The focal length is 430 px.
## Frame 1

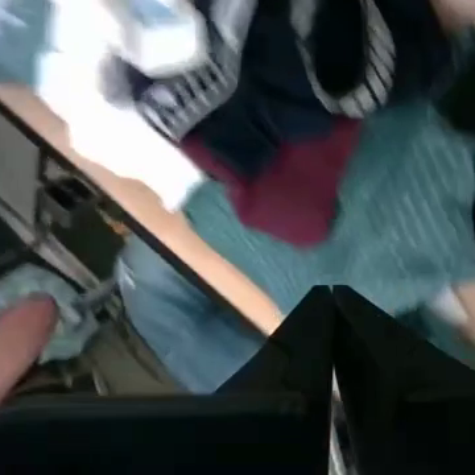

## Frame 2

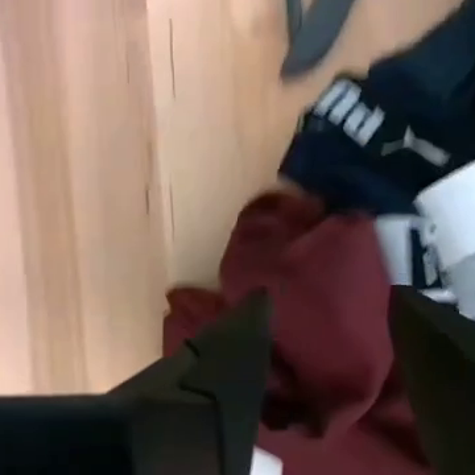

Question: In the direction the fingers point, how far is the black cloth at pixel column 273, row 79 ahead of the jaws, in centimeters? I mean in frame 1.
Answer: Approx. 17.7 centimetres

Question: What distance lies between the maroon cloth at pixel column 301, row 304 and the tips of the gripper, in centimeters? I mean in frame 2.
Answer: Approx. 3.0 centimetres

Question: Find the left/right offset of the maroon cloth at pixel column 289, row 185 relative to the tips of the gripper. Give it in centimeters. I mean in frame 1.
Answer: Left: 1.7 centimetres

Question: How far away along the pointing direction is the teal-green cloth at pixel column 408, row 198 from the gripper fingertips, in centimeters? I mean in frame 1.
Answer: Approx. 20.8 centimetres

